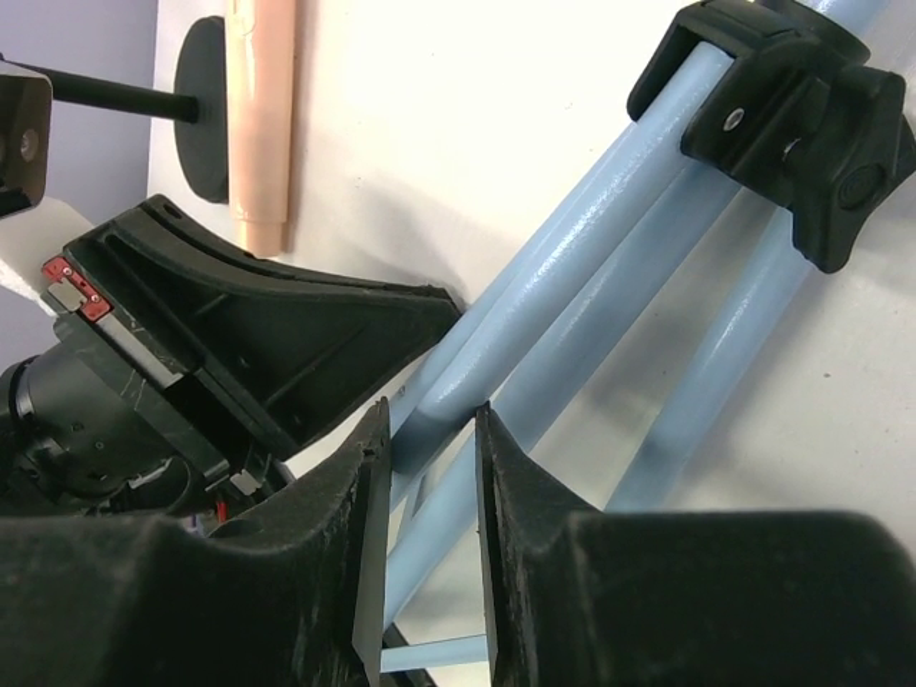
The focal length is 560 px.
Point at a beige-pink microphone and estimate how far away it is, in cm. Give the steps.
Location: (259, 25)
Edge pixels: (228, 128), (289, 128)
Apparent size = 289 - 228 = 61 px
Physical size ≈ 3.1 cm
Depth = focal length × physical size / apparent size = 560 × 3.1 / 61 = 28.5 cm
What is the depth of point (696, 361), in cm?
14.1
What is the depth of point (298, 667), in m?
0.06
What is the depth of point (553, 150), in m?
0.19
